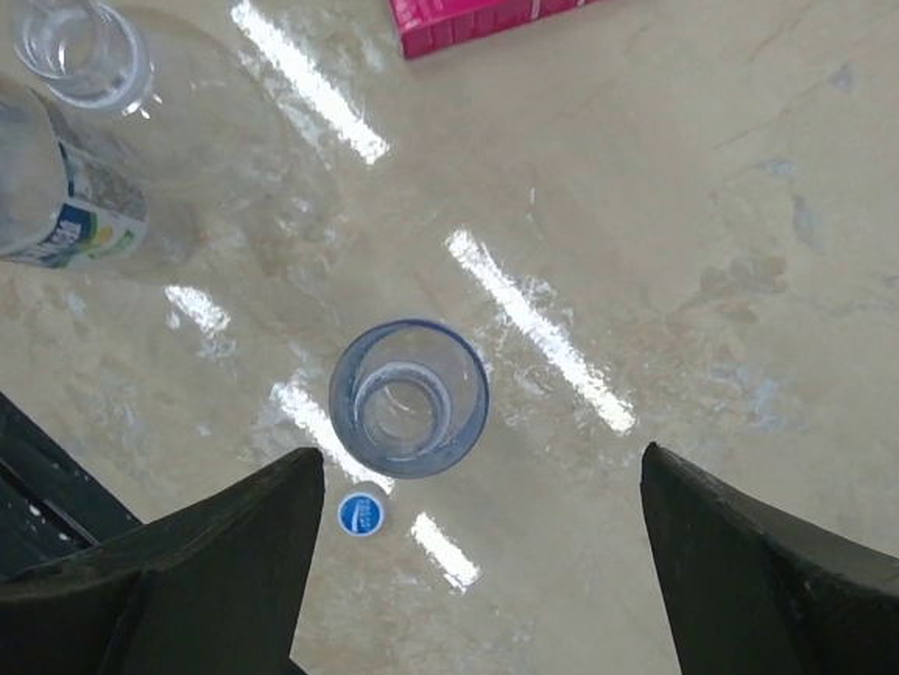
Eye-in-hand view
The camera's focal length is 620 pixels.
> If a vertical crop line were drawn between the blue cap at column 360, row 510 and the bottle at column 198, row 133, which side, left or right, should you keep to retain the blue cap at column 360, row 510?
right
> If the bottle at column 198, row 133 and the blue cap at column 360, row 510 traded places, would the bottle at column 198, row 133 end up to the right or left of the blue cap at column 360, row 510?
right
